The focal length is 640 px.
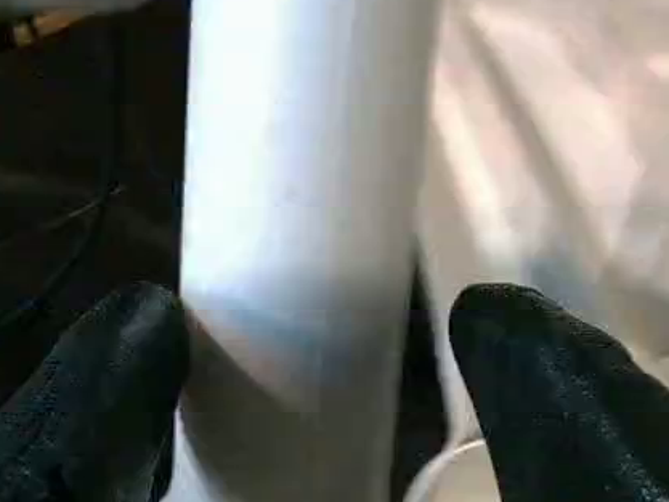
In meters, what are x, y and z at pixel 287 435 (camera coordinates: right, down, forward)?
(-0.007, 0.028, 0.096)

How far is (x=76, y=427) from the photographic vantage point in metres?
0.07

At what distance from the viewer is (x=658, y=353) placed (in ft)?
0.82

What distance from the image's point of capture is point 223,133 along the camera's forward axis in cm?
8.9

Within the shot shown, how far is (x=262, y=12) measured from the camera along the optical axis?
3.36 inches

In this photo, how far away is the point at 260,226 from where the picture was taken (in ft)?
0.29

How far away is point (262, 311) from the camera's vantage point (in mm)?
89

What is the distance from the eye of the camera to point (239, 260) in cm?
8.9

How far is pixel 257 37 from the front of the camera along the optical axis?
0.09 metres

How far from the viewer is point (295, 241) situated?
8.7 cm
